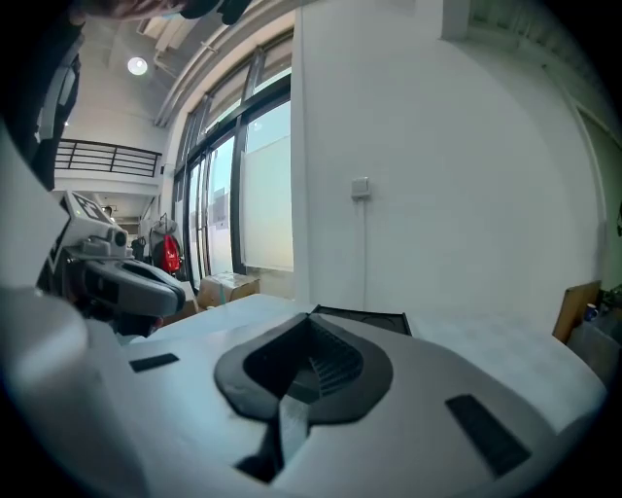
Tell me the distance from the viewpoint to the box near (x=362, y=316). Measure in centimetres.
35.4 cm
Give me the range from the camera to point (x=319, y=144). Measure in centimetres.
70.0 cm
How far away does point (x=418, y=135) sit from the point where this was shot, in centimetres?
48.4 cm
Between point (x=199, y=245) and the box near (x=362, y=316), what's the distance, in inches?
92.0 in
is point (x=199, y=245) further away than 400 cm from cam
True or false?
False
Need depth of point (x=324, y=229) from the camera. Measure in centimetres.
72.3 cm
